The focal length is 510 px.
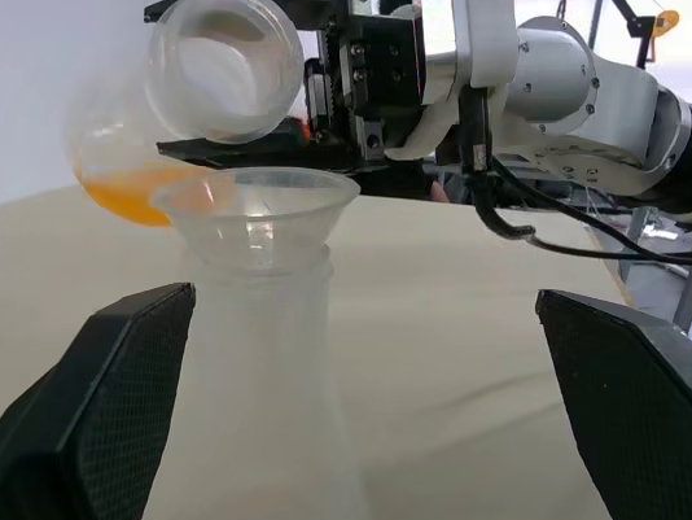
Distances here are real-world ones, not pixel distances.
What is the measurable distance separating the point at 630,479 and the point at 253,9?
0.569ft

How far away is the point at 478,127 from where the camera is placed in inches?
7.49

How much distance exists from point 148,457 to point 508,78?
0.548ft

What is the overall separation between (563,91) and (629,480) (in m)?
0.186

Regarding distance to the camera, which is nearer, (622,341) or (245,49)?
(622,341)

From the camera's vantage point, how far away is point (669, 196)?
0.280 m

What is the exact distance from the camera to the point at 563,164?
10.32 inches

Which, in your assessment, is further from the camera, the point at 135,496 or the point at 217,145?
the point at 217,145

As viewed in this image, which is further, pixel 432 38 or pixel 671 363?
pixel 432 38

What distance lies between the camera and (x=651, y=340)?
71 mm

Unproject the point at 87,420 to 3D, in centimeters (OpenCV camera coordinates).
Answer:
(-3.0, 1.9, 5.7)

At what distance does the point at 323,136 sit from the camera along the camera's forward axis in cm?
20.2

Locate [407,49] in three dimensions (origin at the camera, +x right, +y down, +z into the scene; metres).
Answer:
(0.022, -0.077, 0.188)

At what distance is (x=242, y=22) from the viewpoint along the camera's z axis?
0.588 ft

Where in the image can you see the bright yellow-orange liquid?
[130,195]

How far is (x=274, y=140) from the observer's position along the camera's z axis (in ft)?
0.643

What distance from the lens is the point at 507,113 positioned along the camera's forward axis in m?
0.214

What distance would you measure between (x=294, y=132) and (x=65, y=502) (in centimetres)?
16.4
